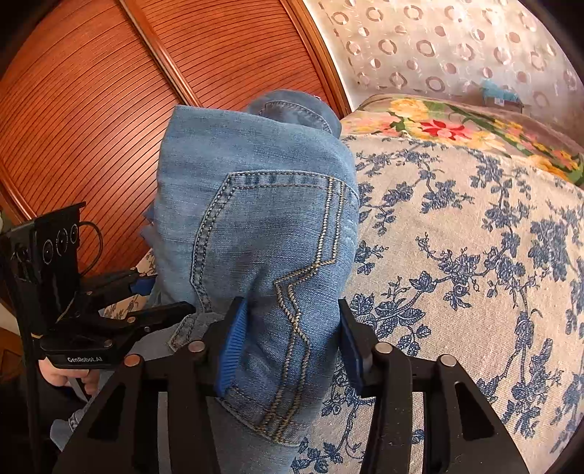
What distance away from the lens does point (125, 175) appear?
0.53m

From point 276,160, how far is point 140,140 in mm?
672

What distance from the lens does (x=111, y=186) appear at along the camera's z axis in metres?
0.51

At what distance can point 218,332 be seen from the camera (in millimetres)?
81

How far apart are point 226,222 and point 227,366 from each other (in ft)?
0.27

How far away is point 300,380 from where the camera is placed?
89mm

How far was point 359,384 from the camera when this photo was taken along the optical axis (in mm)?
62

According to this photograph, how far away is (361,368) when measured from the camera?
6.5 cm

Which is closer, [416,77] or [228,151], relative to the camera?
[228,151]

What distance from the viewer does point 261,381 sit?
0.288 ft

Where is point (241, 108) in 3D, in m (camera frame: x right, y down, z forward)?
(-0.179, -0.513, 0.688)

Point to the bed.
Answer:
[475, 255]

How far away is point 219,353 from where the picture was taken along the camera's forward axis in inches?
2.73

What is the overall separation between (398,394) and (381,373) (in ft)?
0.05

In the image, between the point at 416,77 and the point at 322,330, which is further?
the point at 416,77

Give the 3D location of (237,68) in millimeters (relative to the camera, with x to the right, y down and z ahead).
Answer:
(-192, -661, 610)

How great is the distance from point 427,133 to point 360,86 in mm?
1320

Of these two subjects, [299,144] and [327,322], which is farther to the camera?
[299,144]
